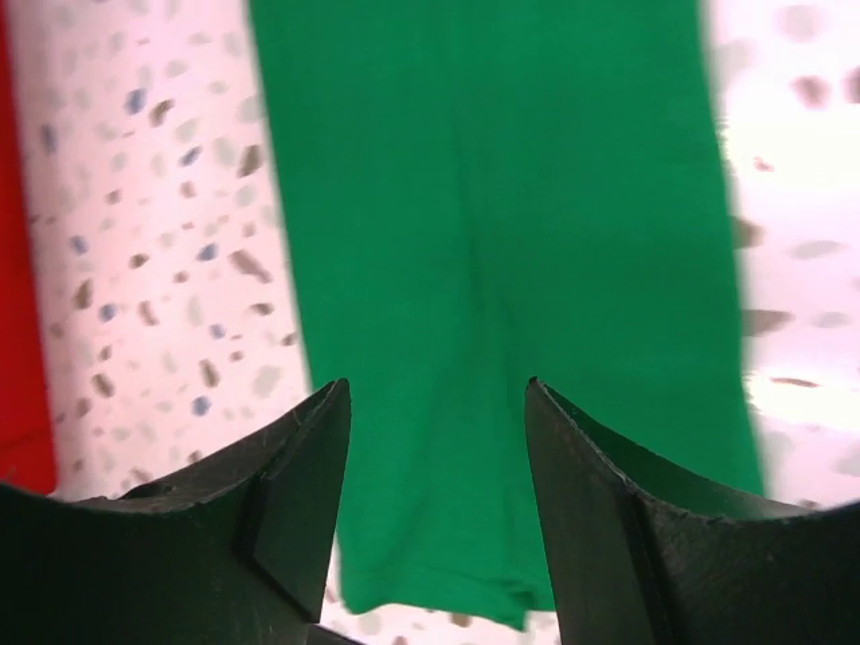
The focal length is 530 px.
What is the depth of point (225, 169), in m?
0.306
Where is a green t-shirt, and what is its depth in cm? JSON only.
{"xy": [500, 171], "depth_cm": 23.2}
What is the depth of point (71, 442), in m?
0.415
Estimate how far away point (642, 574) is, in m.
0.063
